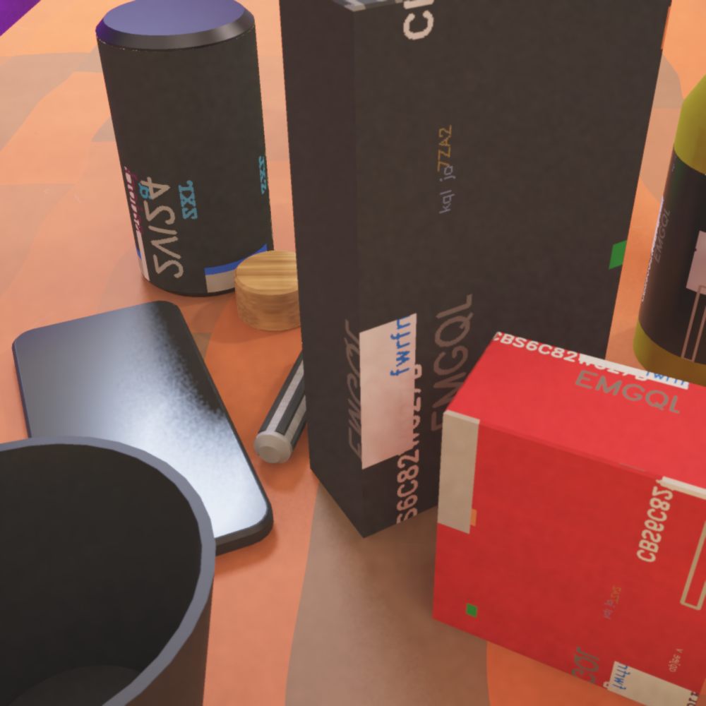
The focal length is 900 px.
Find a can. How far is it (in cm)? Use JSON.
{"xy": [188, 138], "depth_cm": 37.2}
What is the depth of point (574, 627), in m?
0.247
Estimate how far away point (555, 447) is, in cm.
21.5
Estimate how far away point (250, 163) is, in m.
0.395
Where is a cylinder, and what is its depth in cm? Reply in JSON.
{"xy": [268, 291], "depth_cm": 38.7}
